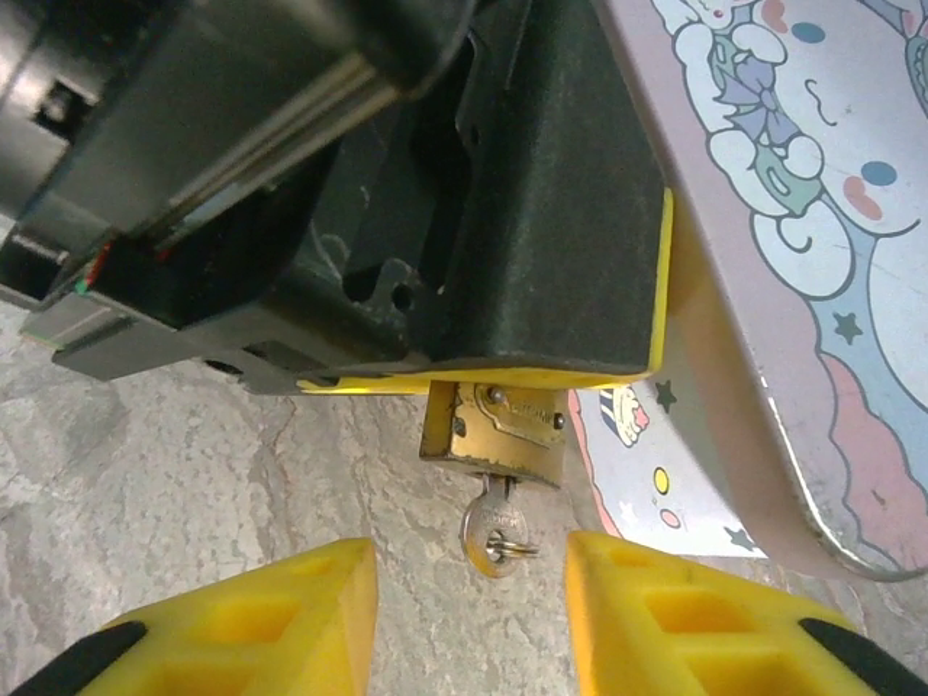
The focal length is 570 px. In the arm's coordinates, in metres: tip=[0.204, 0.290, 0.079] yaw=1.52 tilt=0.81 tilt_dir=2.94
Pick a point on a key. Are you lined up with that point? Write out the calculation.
Key: at (495, 531)
Spot straight below the gripper: (465, 562)
Error right in the picture ~ 0.005 m
Error up in the picture ~ 0.005 m
Picture right, in the arm's axes = (cos(yaw), sin(yaw)) = (cos(1.52), sin(1.52)) = (0.051, 0.999)
Picture up, in the arm's axes = (-sin(yaw), cos(yaw)) = (-0.999, 0.051)
Move = error right * picture right + error up * picture up = 0.005 * (0.051, 0.999) + 0.005 * (-0.999, 0.051) = (-0.005, 0.005) m
New position = tip + move = (0.204, 0.290) + (-0.005, 0.005) = (0.199, 0.295) m
Distance to move = sqrt((-0.005)**2 + 0.005**2) = 0.007 m
Lined up (within 0.02 m)? 0.007 < 0.02, so yes
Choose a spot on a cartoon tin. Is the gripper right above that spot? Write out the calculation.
Cartoon tin: at (767, 260)
Spot straight below the gripper: (465, 562)
Error right in the picture ~ 0.053 m
Error up in the picture ~ 0.051 m
Picture right, in the arm's axes = (cos(yaw), sin(yaw)) = (cos(1.52), sin(1.52)) = (0.051, 0.999)
Picture up, in the arm's axes = (-sin(yaw), cos(yaw)) = (-0.999, 0.051)
Move = error right * picture right + error up * picture up = 0.053 * (0.051, 0.999) + 0.051 * (-0.999, 0.051) = (-0.048, 0.056) m
New position = tip + move = (0.204, 0.290) + (-0.048, 0.056) = (0.156, 0.346) m
Distance to move = sqrt((-0.048)**2 + 0.056**2) = 0.074 m
Lined up (within 0.02 m)? 0.074 >= 0.02, so no
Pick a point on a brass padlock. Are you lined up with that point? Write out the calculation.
Brass padlock: at (495, 437)
Spot straight below the gripper: (465, 562)
Error right in the picture ~ 0.003 m
Error up in the picture ~ 0.019 m
Picture right, in the arm's axes = (cos(yaw), sin(yaw)) = (cos(1.52), sin(1.52)) = (0.051, 0.999)
Picture up, in the arm's axes = (-sin(yaw), cos(yaw)) = (-0.999, 0.051)
Move = error right * picture right + error up * picture up = 0.003 * (0.051, 0.999) + 0.019 * (-0.999, 0.051) = (-0.019, 0.004) m
New position = tip + move = (0.204, 0.290) + (-0.019, 0.004) = (0.185, 0.294) m
Distance to move = sqrt((-0.019)**2 + 0.004**2) = 0.019 m
Lined up (within 0.02 m)? 0.019 < 0.02, so yes
